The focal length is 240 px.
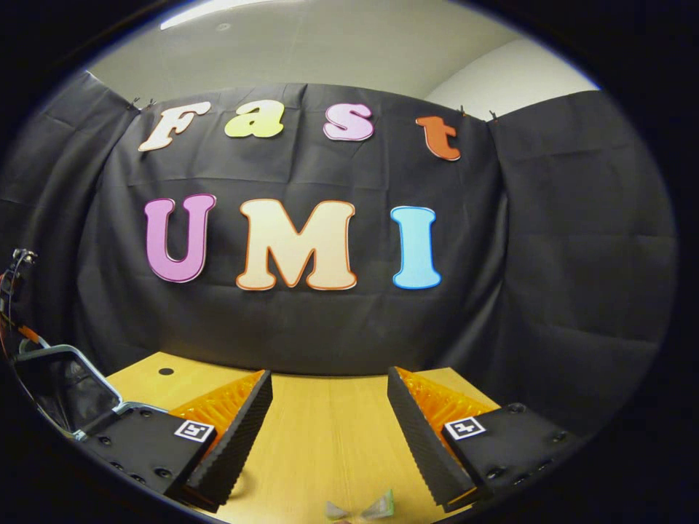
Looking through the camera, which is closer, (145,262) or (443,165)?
(145,262)

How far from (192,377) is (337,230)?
72.6 centimetres

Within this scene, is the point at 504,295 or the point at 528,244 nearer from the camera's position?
the point at 528,244

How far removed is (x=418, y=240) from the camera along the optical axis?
75.5 centimetres

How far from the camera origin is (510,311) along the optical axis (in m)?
0.78

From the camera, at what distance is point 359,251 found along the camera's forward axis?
0.72 metres

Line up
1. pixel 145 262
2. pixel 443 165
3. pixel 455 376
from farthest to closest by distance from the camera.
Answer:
pixel 443 165, pixel 455 376, pixel 145 262

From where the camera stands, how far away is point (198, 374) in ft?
1.82

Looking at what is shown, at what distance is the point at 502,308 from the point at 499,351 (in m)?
0.22

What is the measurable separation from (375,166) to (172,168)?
74.3 cm

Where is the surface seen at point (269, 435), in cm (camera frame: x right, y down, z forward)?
(-17.6, 45.6, 36.6)

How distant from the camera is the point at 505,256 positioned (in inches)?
32.59

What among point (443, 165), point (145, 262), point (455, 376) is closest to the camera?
point (145, 262)

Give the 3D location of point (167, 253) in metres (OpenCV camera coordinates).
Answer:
(-0.587, -0.036, 0.583)

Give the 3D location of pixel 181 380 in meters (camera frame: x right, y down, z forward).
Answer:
(-0.517, 0.421, 0.489)

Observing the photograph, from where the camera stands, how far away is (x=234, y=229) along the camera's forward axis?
25.03 inches

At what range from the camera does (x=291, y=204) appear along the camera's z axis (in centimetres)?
68.2

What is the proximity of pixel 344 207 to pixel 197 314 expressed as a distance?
614 millimetres

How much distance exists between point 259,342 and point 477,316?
0.82 meters

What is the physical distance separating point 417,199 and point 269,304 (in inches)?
24.91

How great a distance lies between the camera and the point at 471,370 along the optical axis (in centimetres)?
81.2

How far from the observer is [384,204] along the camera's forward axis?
74.5cm
